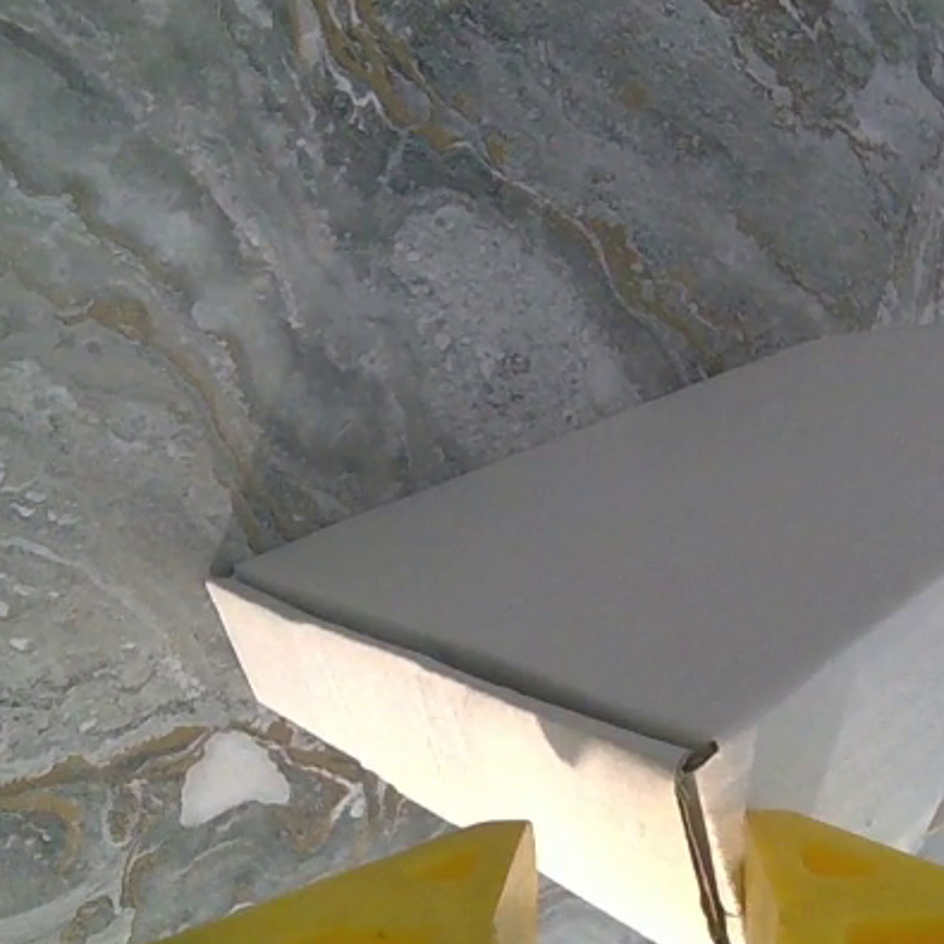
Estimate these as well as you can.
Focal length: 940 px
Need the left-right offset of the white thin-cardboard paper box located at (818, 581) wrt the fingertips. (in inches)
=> For the white thin-cardboard paper box located at (818, 581): 0.9 inches to the right.
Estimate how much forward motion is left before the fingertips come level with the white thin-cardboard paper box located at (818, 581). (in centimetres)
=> 3.3 centimetres from the fingertips.
